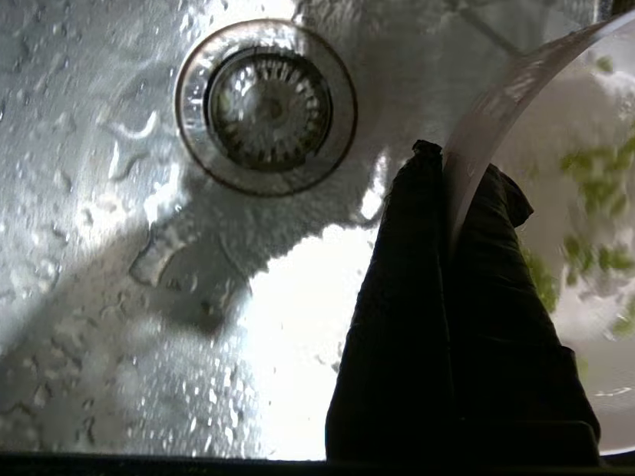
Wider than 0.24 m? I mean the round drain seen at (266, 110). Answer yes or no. no
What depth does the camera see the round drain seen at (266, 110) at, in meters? approx. 0.331 m
